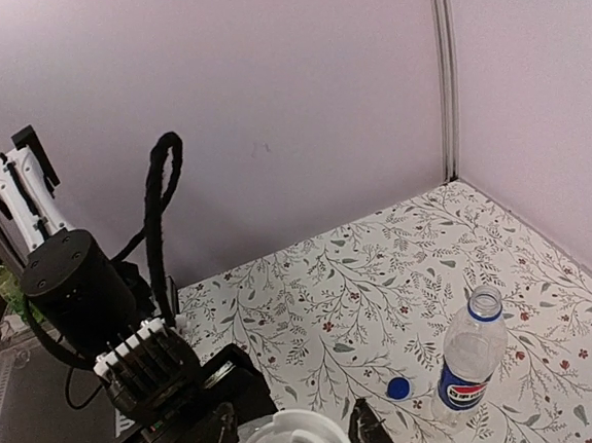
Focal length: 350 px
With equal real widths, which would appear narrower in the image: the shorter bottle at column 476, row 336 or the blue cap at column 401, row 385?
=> The blue cap.
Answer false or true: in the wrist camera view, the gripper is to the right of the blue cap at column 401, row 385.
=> False.
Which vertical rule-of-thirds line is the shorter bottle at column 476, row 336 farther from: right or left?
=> Left.
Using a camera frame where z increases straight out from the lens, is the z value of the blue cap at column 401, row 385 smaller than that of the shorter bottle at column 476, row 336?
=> No.
